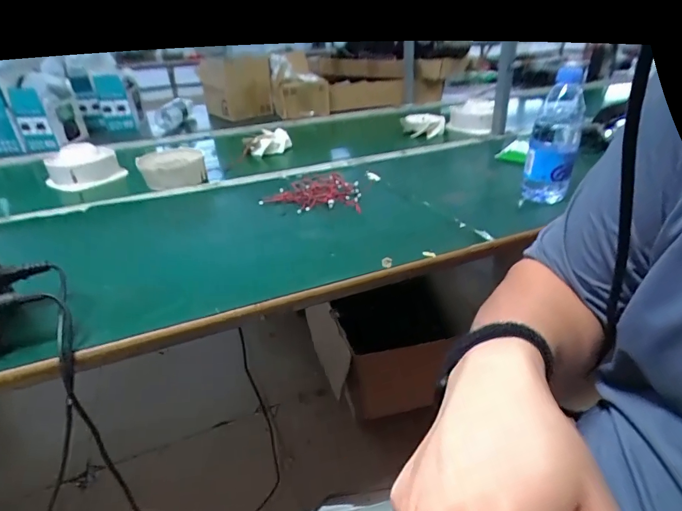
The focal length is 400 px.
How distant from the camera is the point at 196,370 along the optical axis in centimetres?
103.0

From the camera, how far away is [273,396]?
124.0 centimetres

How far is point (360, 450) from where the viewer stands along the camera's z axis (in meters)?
1.07

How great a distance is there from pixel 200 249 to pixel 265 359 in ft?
1.45

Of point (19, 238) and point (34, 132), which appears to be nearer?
point (19, 238)

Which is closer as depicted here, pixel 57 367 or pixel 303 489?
pixel 57 367

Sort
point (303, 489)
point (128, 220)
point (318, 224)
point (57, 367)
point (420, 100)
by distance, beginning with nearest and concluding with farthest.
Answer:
point (57, 367) → point (318, 224) → point (128, 220) → point (303, 489) → point (420, 100)

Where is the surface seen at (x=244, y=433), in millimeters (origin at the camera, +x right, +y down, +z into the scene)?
(-243, 449, 1016)

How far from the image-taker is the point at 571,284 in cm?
33.1

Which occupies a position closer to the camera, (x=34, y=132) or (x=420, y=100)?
(x=34, y=132)

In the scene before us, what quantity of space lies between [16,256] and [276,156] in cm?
58.9

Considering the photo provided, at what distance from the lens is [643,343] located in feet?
0.88

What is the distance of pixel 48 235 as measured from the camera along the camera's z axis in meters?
0.73

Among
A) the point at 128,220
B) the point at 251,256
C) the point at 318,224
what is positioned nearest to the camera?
the point at 318,224

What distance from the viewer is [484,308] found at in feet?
1.22

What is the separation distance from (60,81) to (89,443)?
93.0 cm

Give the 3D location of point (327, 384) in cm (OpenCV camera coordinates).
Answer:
(-4.5, 42.7, 133.0)

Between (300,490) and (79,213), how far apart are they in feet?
2.66

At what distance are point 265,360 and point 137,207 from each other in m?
0.59

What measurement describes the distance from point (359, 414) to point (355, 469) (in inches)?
5.45

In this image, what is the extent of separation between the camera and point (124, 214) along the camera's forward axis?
29.95 inches

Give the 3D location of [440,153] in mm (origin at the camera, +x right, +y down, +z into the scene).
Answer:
(249, -255, 1003)

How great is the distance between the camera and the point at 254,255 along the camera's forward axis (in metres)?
0.89
